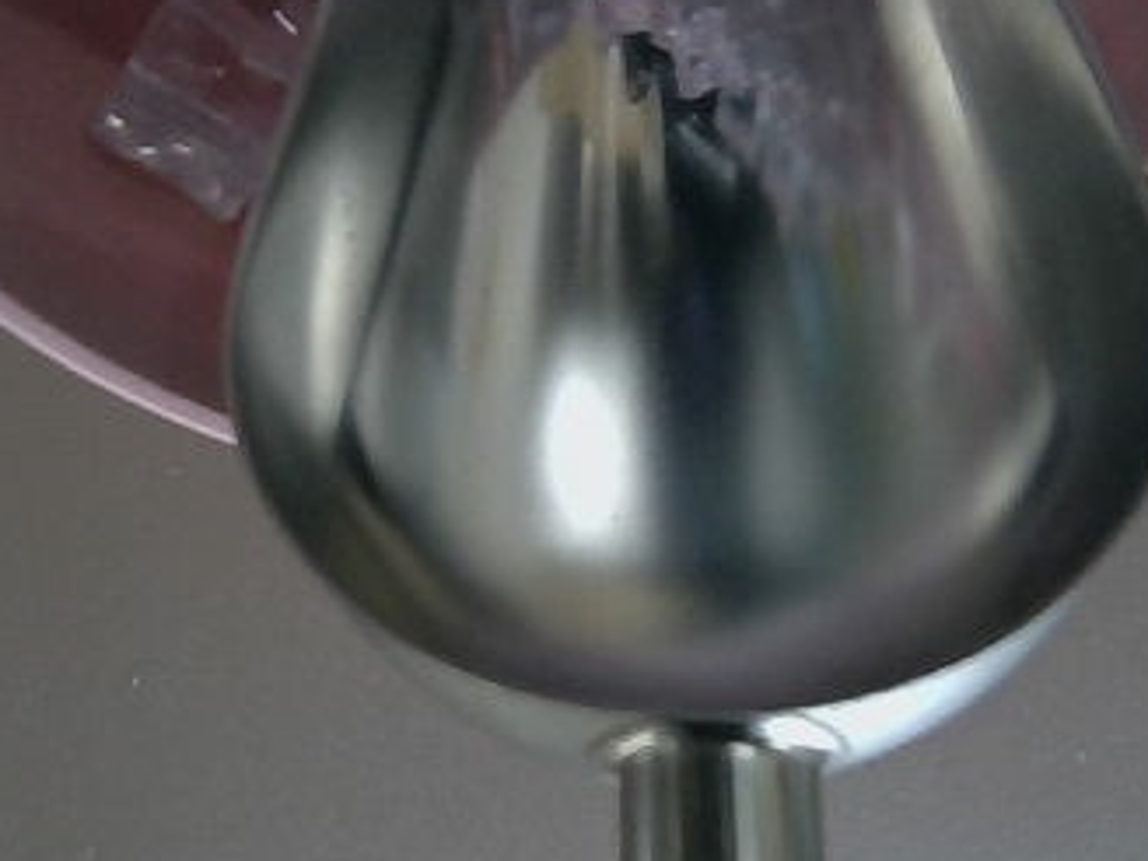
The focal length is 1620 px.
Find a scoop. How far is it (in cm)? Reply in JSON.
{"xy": [701, 316], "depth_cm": 12.2}
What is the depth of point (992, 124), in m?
0.13
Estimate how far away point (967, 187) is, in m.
0.13
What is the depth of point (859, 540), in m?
0.12
